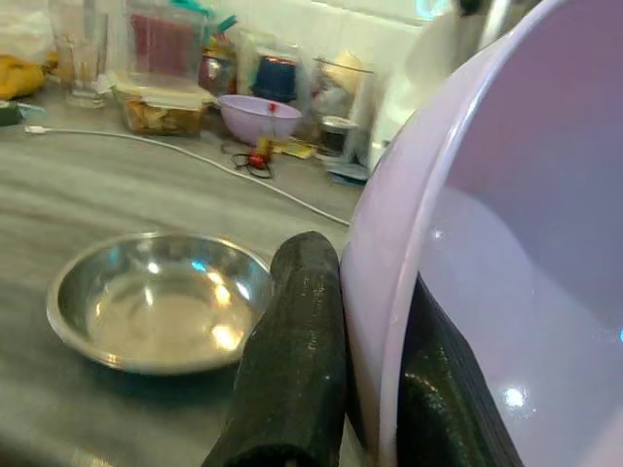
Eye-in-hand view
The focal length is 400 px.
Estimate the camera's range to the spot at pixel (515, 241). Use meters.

The camera is 0.134 m from the spot at pixel (515, 241).

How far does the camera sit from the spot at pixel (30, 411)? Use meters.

Looks like 0.207 m.

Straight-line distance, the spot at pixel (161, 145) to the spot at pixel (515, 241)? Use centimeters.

Close to 60.3 cm.

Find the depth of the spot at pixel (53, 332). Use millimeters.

Maybe 255 mm.

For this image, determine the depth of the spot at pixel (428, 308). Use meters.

Close to 0.061 m.

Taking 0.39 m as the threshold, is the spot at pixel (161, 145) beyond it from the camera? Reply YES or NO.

YES

